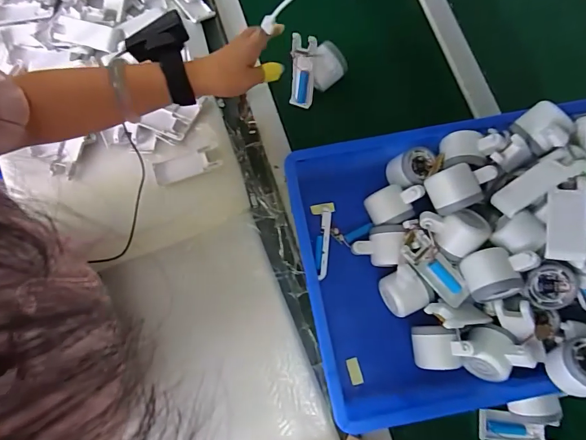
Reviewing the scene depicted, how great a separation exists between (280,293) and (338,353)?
0.116 meters

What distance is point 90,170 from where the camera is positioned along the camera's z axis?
55.7 cm

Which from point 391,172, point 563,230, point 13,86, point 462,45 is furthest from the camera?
point 462,45

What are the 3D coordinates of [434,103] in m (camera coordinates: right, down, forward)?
(0.263, -0.217, 0.714)

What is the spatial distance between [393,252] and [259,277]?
195 mm

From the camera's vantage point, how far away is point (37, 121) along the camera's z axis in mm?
388

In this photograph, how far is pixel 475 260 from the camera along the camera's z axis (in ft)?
1.612

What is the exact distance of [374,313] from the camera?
0.535 metres

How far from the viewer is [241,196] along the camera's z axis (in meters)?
0.570

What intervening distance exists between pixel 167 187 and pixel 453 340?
1.474ft

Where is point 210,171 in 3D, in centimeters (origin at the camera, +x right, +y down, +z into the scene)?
(-12.8, -7.4, 56.8)

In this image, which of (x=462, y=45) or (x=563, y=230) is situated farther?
(x=462, y=45)

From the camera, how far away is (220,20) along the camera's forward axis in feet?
2.080

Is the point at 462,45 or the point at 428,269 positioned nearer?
the point at 428,269

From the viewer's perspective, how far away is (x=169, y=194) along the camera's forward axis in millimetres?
559

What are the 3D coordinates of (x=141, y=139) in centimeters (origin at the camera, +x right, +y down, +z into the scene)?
(-23.0, -12.2, 55.7)

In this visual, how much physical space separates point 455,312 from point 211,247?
0.347 metres

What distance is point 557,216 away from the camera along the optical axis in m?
0.468

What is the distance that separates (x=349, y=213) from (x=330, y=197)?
39 millimetres

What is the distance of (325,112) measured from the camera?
2.501 ft

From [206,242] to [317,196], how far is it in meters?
0.183

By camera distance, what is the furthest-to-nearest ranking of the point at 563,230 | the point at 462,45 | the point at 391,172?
1. the point at 462,45
2. the point at 391,172
3. the point at 563,230

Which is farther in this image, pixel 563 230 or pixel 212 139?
pixel 212 139
